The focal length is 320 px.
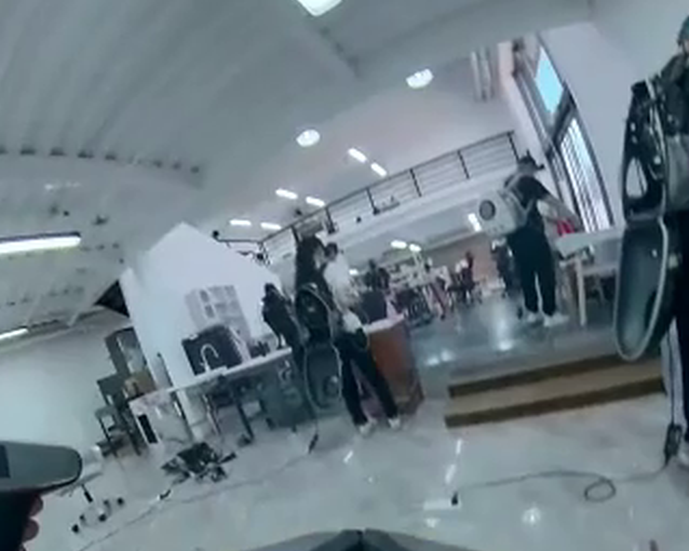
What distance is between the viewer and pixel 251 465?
91.35 inches

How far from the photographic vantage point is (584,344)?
6.584 feet

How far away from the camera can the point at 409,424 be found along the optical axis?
2197 millimetres

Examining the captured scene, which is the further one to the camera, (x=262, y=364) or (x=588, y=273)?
(x=262, y=364)

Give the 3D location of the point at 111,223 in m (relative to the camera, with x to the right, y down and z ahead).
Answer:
(-2.631, -0.720, 3.444)

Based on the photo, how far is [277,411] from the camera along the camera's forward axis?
10.702 ft

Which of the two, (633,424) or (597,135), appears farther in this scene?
(597,135)

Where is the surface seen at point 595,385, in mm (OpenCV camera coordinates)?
(1524, 578, 1594)

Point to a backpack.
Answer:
[664,150]

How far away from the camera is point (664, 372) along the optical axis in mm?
1311

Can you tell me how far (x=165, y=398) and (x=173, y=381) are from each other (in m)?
0.264

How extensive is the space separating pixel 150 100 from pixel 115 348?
13.971 ft

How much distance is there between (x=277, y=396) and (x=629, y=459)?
3069mm

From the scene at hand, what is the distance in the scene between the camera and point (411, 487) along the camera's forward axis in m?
1.383

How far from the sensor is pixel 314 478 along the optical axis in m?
1.796

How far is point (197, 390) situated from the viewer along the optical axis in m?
3.678

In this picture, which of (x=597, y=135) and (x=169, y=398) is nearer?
(x=597, y=135)

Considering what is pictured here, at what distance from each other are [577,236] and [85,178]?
3.898m
